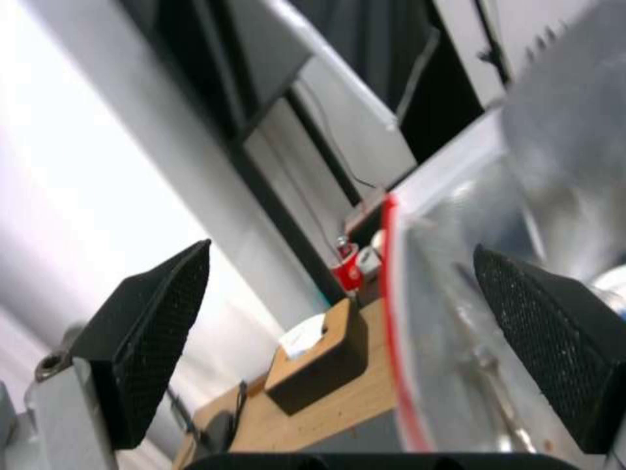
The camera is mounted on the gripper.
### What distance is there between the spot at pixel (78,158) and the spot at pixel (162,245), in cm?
The segment joining the spot at pixel (78,158) and the spot at pixel (162,245) has a length of 23.2 cm.

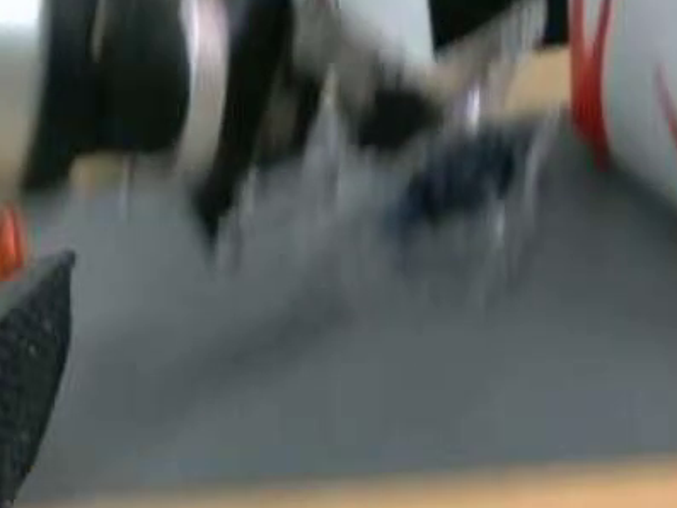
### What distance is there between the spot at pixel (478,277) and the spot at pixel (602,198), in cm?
The segment joining the spot at pixel (478,277) and the spot at pixel (602,198) has a length of 9.6 cm.

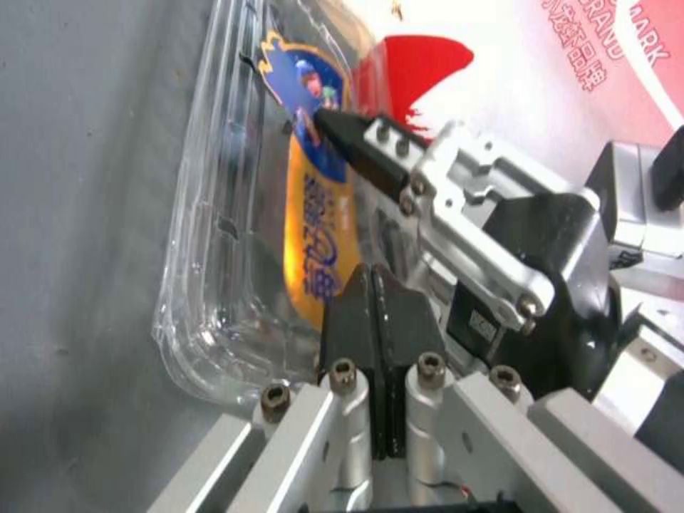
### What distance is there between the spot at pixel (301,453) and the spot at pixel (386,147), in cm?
The segment joining the spot at pixel (301,453) and the spot at pixel (386,147) has a length of 10.9 cm.

